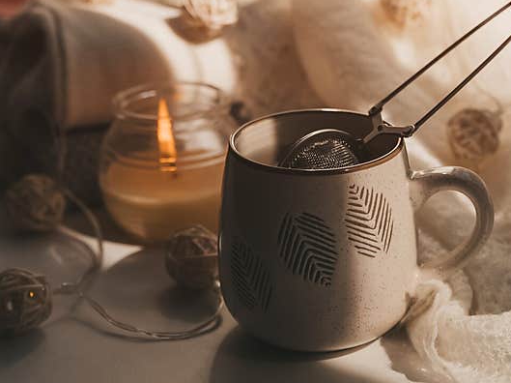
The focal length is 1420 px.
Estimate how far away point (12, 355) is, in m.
0.637
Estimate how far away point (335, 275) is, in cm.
59.2
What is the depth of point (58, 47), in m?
0.754
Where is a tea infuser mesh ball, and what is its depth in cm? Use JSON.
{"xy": [356, 147], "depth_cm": 63.5}
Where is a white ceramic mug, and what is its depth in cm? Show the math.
Location: (327, 233)
Edge pixels: (219, 258), (488, 196)
Apparent size = √((488 - 219)² + (258 - 196)²) = 276 px
Real size ≈ 11.6 cm
Distance = focal length × real size / apparent size = 1420 × 11.6 / 276 = 59.7 cm
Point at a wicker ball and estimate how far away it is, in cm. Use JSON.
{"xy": [16, 302], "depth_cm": 64.0}
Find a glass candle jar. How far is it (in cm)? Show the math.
Location: (163, 159)
Edge pixels: (148, 240), (179, 83)
Apparent size = √((179 - 148)² + (240 - 83)²) = 160 px
Real size ≈ 8.1 cm
Distance = focal length × real size / apparent size = 1420 × 8.1 / 160 = 71.9 cm
